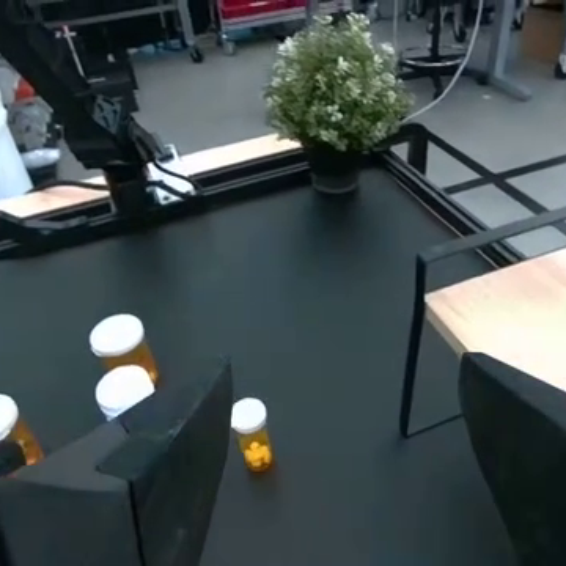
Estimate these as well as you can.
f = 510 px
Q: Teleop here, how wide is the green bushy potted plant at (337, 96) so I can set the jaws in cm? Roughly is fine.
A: Approximately 15 cm.
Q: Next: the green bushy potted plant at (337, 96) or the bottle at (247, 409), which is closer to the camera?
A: It looks like the bottle is nearer.
